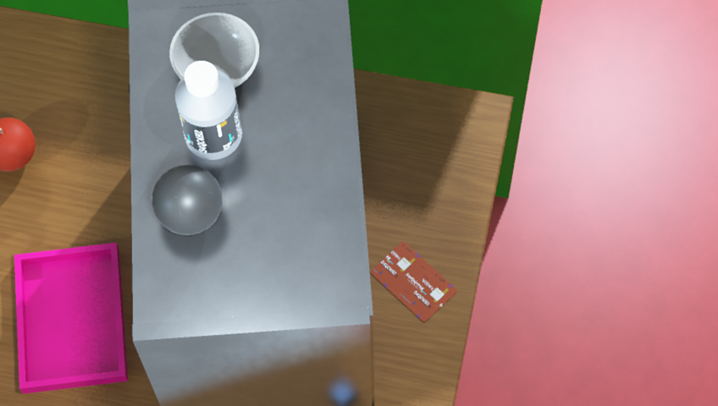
is the bottle near [208, 112] closer than 90 centimeters to the camera
Options: Yes | No
Answer: No
How far does the camera sit from the card near [413, 281]?
Options: 296 centimeters | 802 centimeters | 487 centimeters | 180 centimeters
Answer: 180 centimeters
Of the bowl near [216, 46] and the point at [702, 123], which has the smaller depth?
Options: the point at [702, 123] | the bowl near [216, 46]
Answer: the bowl near [216, 46]
As seen in the photo, which lies farther from the camera: the point at [484, 291] or the ball near [187, 200]?
Options: the point at [484, 291] | the ball near [187, 200]
Answer: the point at [484, 291]
Is the point at [593, 190] farther from the camera than the point at [19, 68]?
Options: No | Yes
Answer: Yes
How far back from the lens is the point at [337, 238]?
Options: 152 centimeters | 243 centimeters
Answer: 152 centimeters
